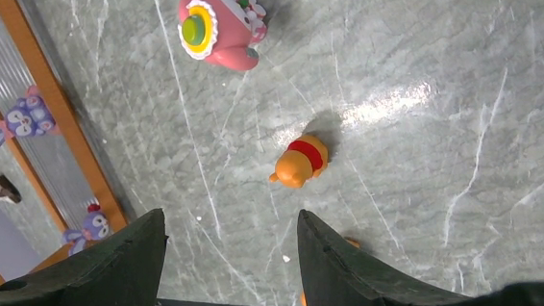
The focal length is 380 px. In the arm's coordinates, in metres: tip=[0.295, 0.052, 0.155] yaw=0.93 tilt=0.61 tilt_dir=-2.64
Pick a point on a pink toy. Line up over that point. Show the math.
Pink toy: at (220, 25)
Spot straight below the gripper: (355, 89)
Gap right in the image ≈ -0.066 m
Gap up in the image ≈ 0.044 m
Image right, in the arm's axes = (cos(yaw), sin(yaw)) = (cos(0.93), sin(0.93)) = (0.598, 0.802)
Image up, in the arm's axes = (-sin(yaw), cos(yaw)) = (-0.802, 0.598)
Move = gap right × image right + gap up × image up = -0.066 × (0.598, 0.802) + 0.044 × (-0.802, 0.598) = (-0.075, -0.027) m
Target = tip + move = (0.295, 0.052) + (-0.075, -0.027) = (0.220, 0.025) m
Length of the move = √((-0.075)² + (-0.027)²) = 0.080 m
Lined up before the move (within 0.02 m)? 0.080 ≥ 0.02, so no
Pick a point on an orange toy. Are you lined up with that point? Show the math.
Orange toy: at (304, 162)
Spot straight below the gripper: (355, 89)
Gap right in the image ≈ -0.017 m
Gap up in the image ≈ -0.045 m
Image right, in the arm's axes = (cos(yaw), sin(yaw)) = (cos(0.93), sin(0.93)) = (0.598, 0.802)
Image up, in the arm's axes = (-sin(yaw), cos(yaw)) = (-0.802, 0.598)
Move = gap right × image right + gap up × image up = -0.017 × (0.598, 0.802) + (-0.045) × (-0.802, 0.598) = (0.026, -0.041) m
Target = tip + move = (0.295, 0.052) + (0.026, -0.041) = (0.321, 0.011) m
Length of the move = √(0.026² + (-0.041)²) = 0.049 m
Lined up (within 0.02 m)? 0.049 ≥ 0.02, so no
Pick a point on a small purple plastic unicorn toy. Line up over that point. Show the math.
Small purple plastic unicorn toy: at (28, 118)
Spot straight below the gripper: (355, 89)
Gap right in the image ≈ -0.344 m
Gap up in the image ≈ -0.098 m
Image right, in the arm's axes = (cos(yaw), sin(yaw)) = (cos(0.93), sin(0.93)) = (0.598, 0.802)
Image up, in the arm's axes = (-sin(yaw), cos(yaw)) = (-0.802, 0.598)
Move = gap right × image right + gap up × image up = -0.344 × (0.598, 0.802) + (-0.098) × (-0.802, 0.598) = (-0.127, -0.334) m
Target = tip + move = (0.295, 0.052) + (-0.127, -0.334) = (0.168, -0.282) m
Length of the move = √((-0.127)² + (-0.334)²) = 0.357 m
Lined up before the move (within 0.02 m)? 0.357 ≥ 0.02, so no
